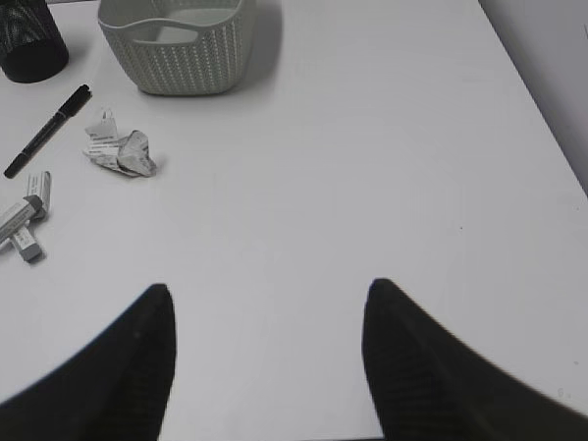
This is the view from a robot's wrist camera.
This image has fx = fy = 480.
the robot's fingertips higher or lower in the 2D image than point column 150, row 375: higher
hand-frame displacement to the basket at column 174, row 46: 0.086 meters to the left, then 0.030 meters up, then 0.400 meters forward
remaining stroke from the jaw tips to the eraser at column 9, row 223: 0.282 meters
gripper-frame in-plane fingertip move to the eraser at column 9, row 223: 0.218 meters to the left, then 0.103 meters down
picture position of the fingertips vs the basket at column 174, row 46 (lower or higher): lower
